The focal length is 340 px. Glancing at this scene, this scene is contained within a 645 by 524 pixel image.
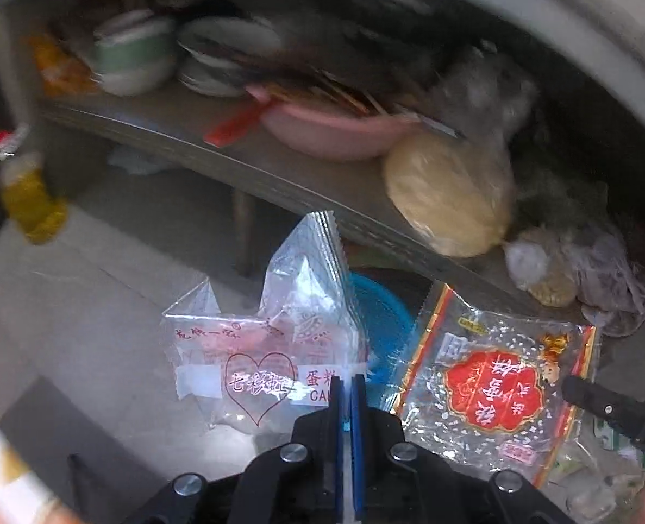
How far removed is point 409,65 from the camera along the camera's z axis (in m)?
0.473

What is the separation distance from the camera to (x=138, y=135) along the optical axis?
1.498 ft

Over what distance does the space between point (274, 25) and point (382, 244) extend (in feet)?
1.446

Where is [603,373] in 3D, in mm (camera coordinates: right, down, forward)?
(479, 172, 394)

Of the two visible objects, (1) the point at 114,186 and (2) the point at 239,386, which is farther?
(1) the point at 114,186

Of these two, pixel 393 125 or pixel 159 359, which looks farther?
pixel 159 359

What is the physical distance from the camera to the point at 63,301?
0.617m

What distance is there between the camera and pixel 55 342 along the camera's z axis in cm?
56.1

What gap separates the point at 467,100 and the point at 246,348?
15.55 inches

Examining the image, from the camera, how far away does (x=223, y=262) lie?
2.448ft

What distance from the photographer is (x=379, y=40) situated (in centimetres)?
48.0

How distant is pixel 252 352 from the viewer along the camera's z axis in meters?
0.161

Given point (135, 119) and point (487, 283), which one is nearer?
point (487, 283)

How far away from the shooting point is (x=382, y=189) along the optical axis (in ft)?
1.457

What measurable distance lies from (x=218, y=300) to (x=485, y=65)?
656mm

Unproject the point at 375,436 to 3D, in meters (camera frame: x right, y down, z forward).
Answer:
(0.014, 0.047, 0.081)

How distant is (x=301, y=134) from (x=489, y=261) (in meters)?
0.297

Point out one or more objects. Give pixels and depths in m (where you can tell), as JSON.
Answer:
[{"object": "low shelf", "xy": [287, 176], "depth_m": 0.428}, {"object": "yellow oil bottle", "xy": [34, 203]}, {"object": "pink basin", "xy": [336, 132], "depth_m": 0.374}, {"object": "basket", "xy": [384, 317], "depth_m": 0.545}]
